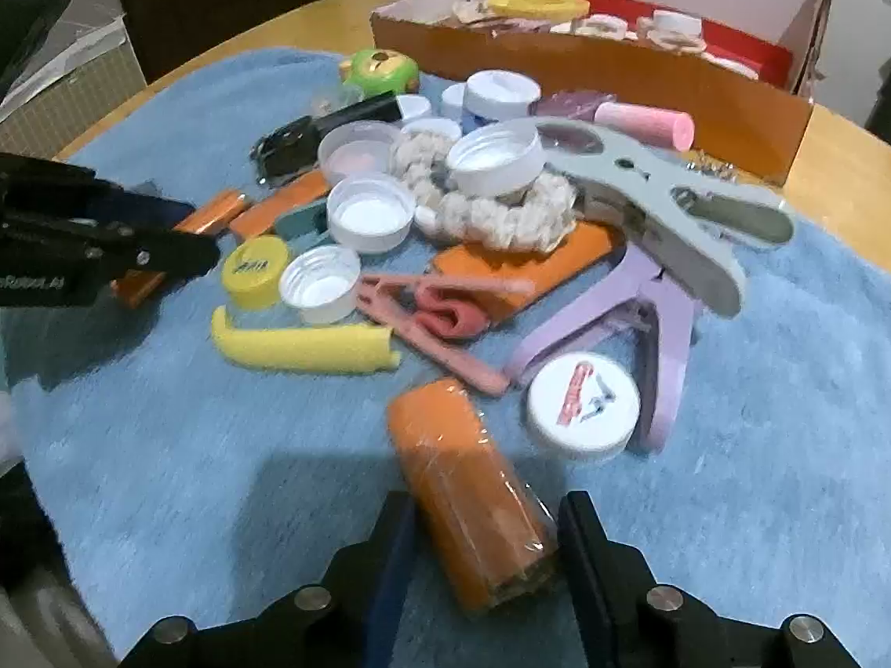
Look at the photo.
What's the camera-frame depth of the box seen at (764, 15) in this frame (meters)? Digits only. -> 0.258
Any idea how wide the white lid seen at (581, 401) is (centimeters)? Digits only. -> 3.1
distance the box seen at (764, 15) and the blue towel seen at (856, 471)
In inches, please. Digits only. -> 14.6
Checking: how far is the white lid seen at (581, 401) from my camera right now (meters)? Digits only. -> 0.128
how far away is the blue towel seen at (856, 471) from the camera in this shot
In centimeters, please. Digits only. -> 12.2
